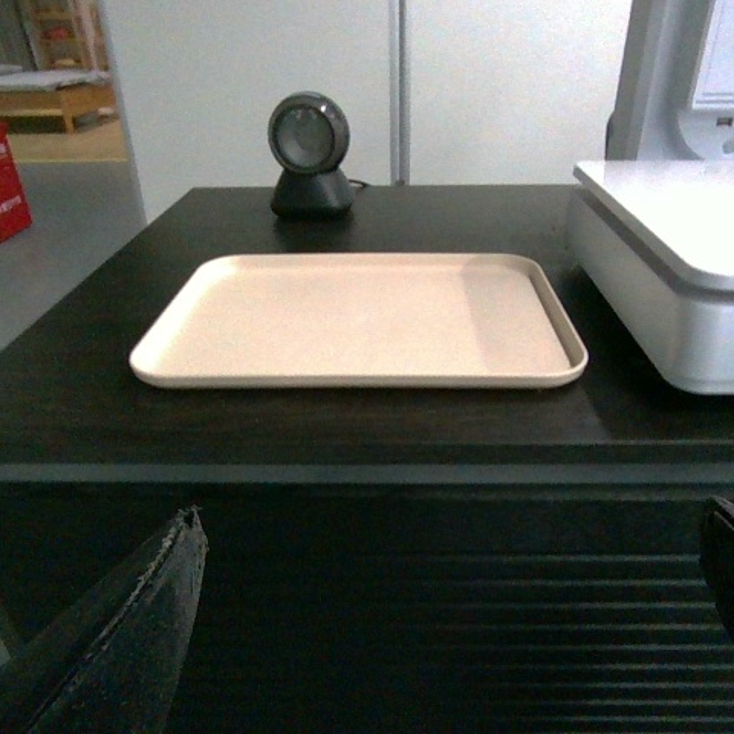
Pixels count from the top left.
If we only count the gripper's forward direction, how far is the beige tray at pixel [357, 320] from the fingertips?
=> 14.2 in.
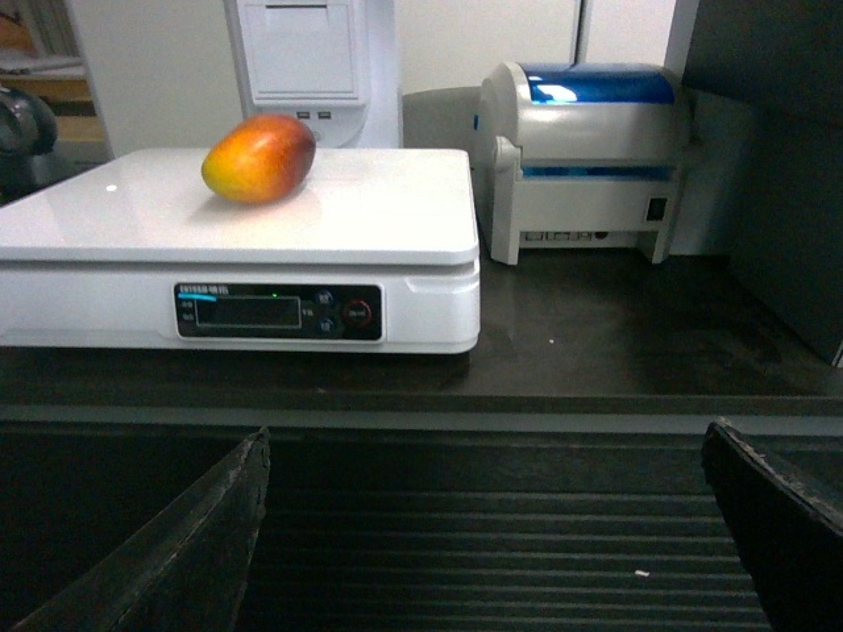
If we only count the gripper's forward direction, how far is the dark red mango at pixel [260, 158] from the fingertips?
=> 11.8 in.
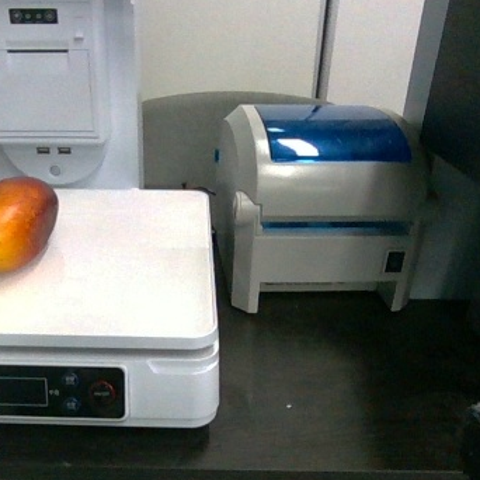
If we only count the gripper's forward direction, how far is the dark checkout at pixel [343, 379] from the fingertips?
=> 11.8 in.
